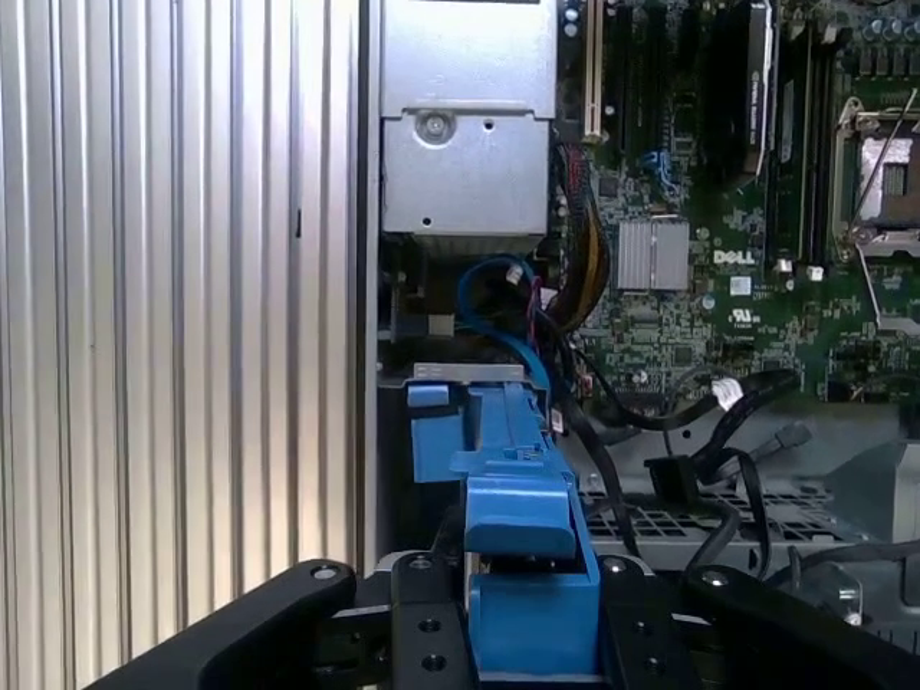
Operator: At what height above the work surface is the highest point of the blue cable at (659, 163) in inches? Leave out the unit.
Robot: 1.7
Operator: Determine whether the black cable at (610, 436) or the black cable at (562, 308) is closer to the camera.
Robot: black cable at (562, 308)
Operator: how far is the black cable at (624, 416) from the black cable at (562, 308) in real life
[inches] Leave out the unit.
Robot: 4.0
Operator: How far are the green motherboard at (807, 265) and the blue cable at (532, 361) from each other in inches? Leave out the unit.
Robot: 7.8
